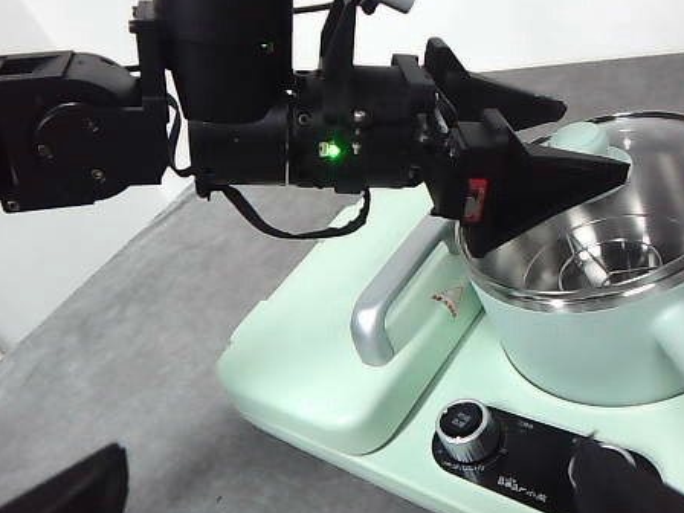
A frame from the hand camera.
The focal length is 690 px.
### If the wrist camera were aimed at the knob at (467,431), which way should it pan to aim at the lid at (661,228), right or left?
Right

### To slide the lid toward the centre of the photo, which side of it should I push, left or right?
Right

### Which way should a virtual pan shift the view, right or left, so that the knob drifts toward the edge?
Left

